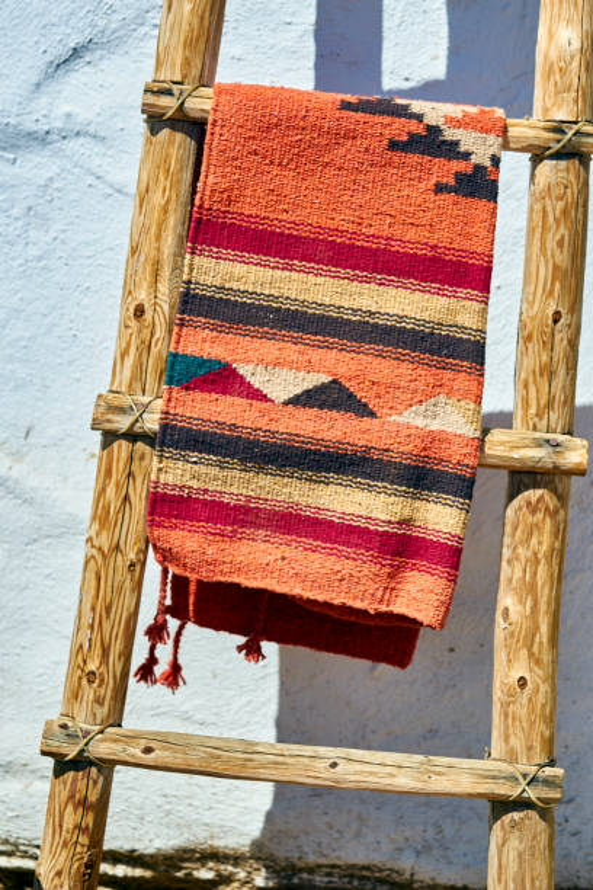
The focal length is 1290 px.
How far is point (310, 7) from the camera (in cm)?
177.7
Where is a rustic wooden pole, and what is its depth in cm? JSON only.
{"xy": [303, 765], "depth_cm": 147.6}
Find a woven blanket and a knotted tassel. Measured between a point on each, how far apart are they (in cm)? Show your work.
Woven blanket: pixel (324, 373), depth ≈ 148.8 cm
Knotted tassel: pixel (256, 633), depth ≈ 153.5 cm
Offset across the image ≈ 31.7 cm
Depth offset = 153.5 − 148.8 = 4.7 cm
Distance = √(offset across the image² + depth offset²) = √(31.7² + 4.7²) = 32.0 cm
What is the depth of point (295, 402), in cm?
148.4
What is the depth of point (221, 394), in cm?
148.4
